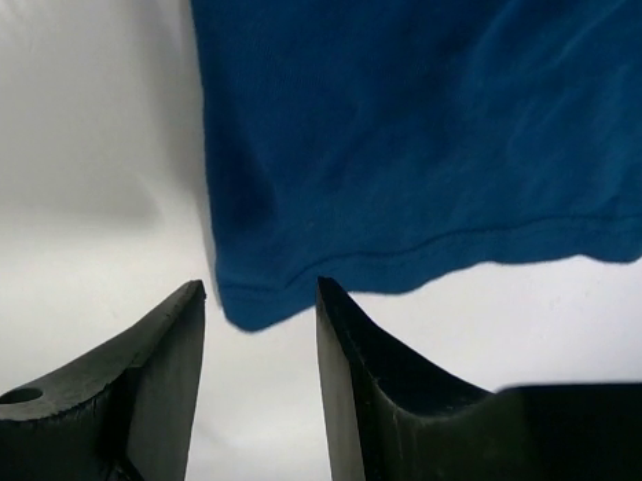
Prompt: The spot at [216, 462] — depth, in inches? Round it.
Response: Approx. 14 in

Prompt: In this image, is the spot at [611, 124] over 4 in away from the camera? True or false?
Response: True

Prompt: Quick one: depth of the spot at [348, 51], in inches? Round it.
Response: Approx. 5 in

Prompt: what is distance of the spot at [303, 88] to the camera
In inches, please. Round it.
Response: Approx. 5 in

